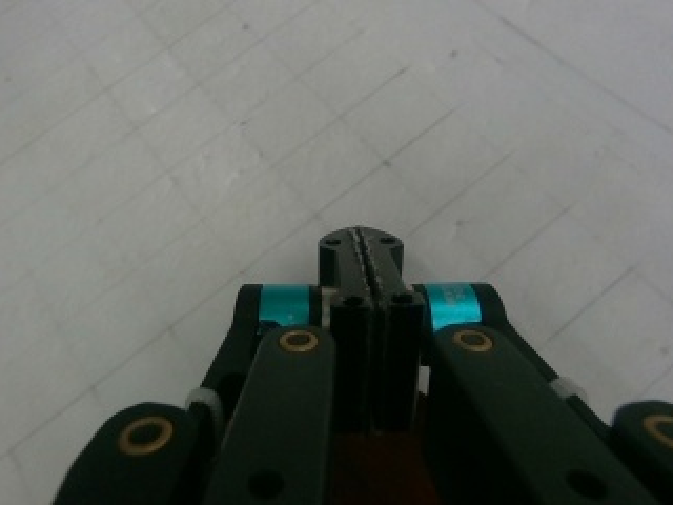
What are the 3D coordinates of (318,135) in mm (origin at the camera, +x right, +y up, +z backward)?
(-5, 33, -128)

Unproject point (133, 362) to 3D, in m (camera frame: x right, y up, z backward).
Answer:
(-0.051, -0.028, -0.111)

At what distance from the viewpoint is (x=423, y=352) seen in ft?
0.25

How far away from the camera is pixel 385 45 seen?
136 mm

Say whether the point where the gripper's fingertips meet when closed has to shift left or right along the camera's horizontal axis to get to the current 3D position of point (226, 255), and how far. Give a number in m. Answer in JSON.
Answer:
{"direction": "left", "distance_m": 0.031}

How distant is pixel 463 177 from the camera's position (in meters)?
0.12

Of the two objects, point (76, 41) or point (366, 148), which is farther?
point (76, 41)

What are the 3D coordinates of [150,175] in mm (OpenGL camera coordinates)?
(-54, 22, -128)

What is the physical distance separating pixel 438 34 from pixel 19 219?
13.4 cm

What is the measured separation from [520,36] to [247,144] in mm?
84

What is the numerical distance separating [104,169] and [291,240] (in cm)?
6.2

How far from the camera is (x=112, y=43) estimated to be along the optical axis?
14.6cm

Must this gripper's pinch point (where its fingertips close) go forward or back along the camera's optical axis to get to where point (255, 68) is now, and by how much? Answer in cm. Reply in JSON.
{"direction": "forward", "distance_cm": 2.5}

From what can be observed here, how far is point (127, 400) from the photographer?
0.11m

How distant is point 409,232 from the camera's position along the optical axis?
0.382ft

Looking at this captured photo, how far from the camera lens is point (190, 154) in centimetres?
12.9

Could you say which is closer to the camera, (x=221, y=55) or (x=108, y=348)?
(x=108, y=348)

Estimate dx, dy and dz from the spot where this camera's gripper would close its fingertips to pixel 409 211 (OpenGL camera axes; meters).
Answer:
(0.016, 0.017, -0.005)

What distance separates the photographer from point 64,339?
115 millimetres

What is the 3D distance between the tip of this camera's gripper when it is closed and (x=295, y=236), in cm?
1.7

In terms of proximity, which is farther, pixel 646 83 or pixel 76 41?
pixel 76 41

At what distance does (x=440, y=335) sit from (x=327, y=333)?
1.7 cm

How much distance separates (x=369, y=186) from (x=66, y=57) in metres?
0.11

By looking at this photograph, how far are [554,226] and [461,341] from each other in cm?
6.1

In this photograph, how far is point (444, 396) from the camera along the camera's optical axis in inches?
2.55
